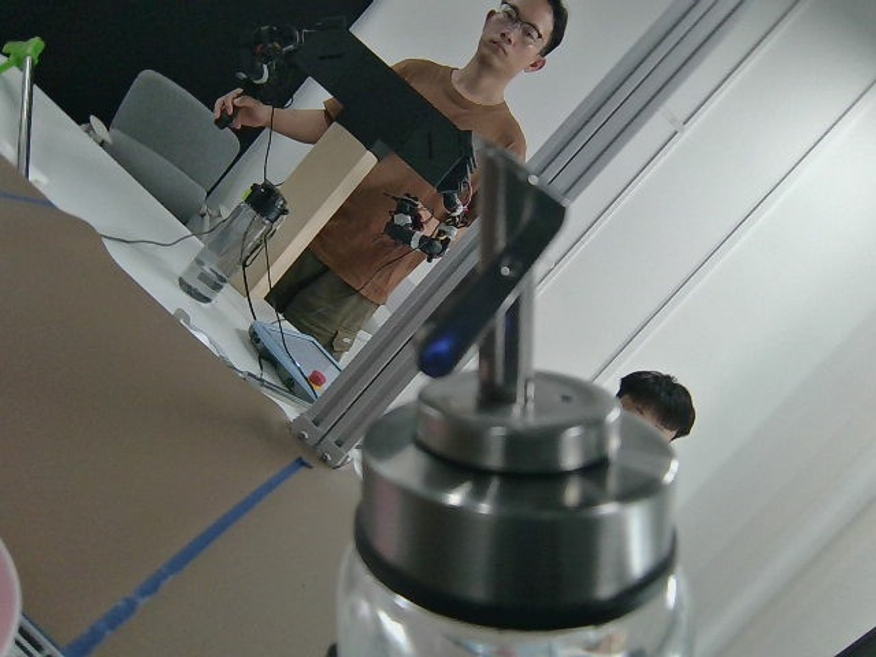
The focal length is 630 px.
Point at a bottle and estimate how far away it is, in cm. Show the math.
Position in the image: (229, 249)
Edge pixels: (188, 294), (279, 191)
Size in pixels = √((279 − 188)² + (294 − 191)²) = 137 px
Actual size ≈ 23.9 cm
Distance = focal length × actual size / size in pixels = 630 × 23.9 / 137 = 109.9 cm
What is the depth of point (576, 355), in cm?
255.5
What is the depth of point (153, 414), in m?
0.52
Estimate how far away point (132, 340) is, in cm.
58.8
